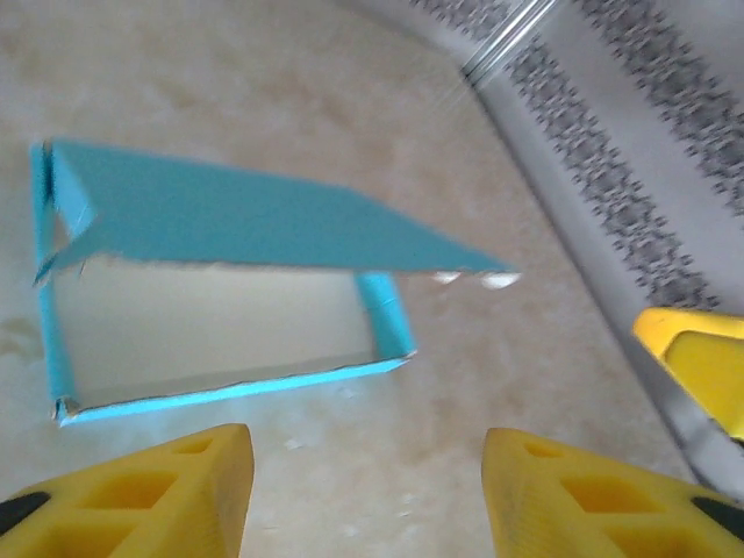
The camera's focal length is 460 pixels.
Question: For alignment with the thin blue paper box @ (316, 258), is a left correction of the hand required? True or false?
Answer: True.

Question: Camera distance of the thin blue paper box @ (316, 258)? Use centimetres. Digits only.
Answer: 16.1

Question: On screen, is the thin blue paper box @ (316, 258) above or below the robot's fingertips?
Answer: Above.

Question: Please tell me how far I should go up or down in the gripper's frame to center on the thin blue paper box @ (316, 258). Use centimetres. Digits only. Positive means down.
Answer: -0.9

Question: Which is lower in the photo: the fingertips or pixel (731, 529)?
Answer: Pixel (731, 529).

